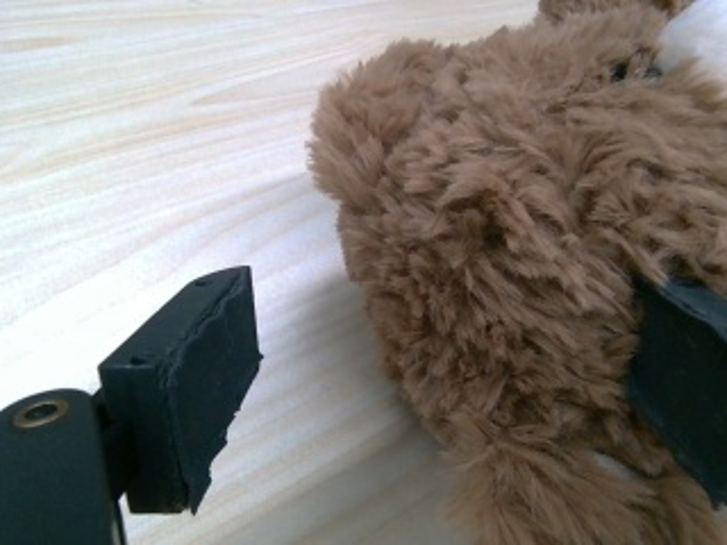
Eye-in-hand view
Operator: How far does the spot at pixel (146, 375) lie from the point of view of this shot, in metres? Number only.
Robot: 0.067
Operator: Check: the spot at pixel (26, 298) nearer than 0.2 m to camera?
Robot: Yep
